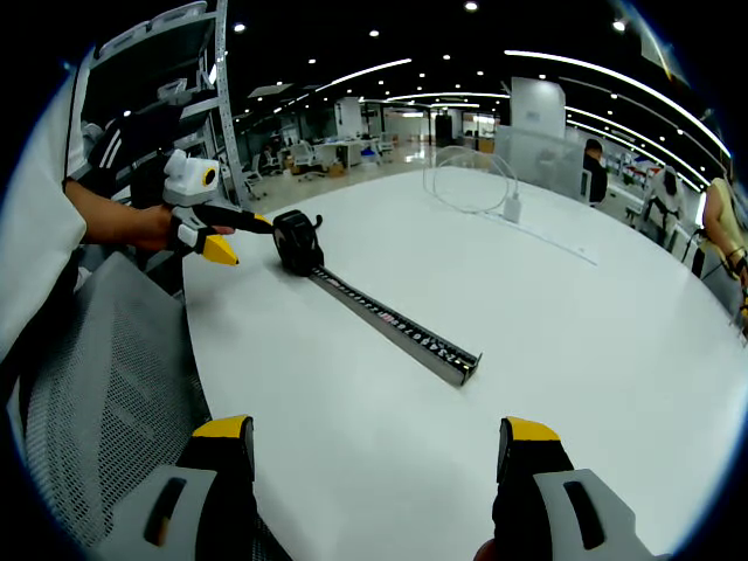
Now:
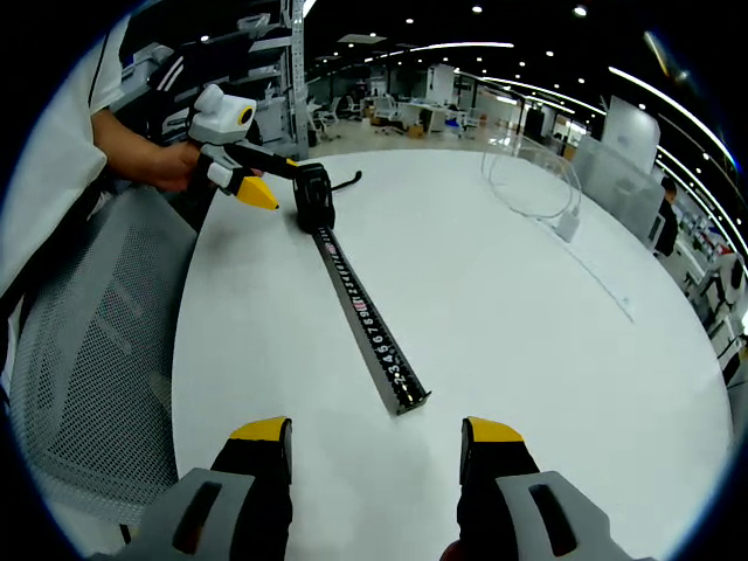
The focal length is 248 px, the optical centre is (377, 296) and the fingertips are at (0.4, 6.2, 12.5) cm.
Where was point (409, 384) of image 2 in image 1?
[460, 358]
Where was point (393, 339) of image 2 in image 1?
[429, 331]
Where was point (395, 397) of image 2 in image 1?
[457, 372]
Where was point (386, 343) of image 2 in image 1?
[425, 336]
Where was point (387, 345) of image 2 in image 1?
[427, 338]
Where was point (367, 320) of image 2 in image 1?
[400, 326]
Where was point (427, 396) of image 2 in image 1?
[478, 361]
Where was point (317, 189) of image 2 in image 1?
[305, 233]
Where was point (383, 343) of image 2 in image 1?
[423, 337]
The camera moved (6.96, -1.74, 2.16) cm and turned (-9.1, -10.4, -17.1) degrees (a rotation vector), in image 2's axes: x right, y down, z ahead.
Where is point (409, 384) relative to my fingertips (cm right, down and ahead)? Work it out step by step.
In image 1: (460, 358)
Lens distortion: small
Corrected for the turn = (460, 358) rotated by (9.1, 10.4, 17.1) degrees = (492, 350)
Disparity in x = 492 - 409 = 83 px
Pixels from centre = 492 - 377 = 115 px
Depth = (focal length * move right - pixels from centre * move ahead) / disparity = (248 * 6.96 - 115 * 2.16) / 83 = (1726.08 - 248.4) / 83 = 1477.68 / 83 = 17.8 cm
Right of the camera ~ 2.4 cm
Down from the camera ~ 6.7 cm
Offset = (right, down, depth) - fingertips = (2.4, 6.7, 17.8) - (0.4, 6.2, 12.5) = (2.0, 0.5, 5.3) cm
If I closed now, would that point be between the fingertips? no
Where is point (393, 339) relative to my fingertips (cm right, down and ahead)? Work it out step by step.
In image 1: (429, 331)
Lens distortion: small
Corrected for the turn = (429, 331) rotated by (9.1, 10.4, 17.1) degrees = (469, 314)
Disparity in x = 469 - 393 = 76 px
Pixels from centre = 469 - 377 = 92 px
Depth = (focal length * move right - pixels from centre * move ahead) / disparity = (248 * 6.96 - 92 * 2.16) / 76 = (1726.08 - 198.72) / 76 = 1527.36 / 76 = 20.1 cm
Right of the camera = (x - centre x) * depth / focal length = (393 - 377) * 20.1 / 248 = 1.3 cm
Down from the camera = (y - centre y) * depth / focal length = (339 - 296) * 20.1 / 248 = 3.5 cm
Offset = (right, down, depth) - fingertips = (1.3, 3.5, 20.1) - (0.4, 6.2, 12.5) = (0.9, -2.7, 7.6) cm
If I closed now, would that point be between the fingertips? no
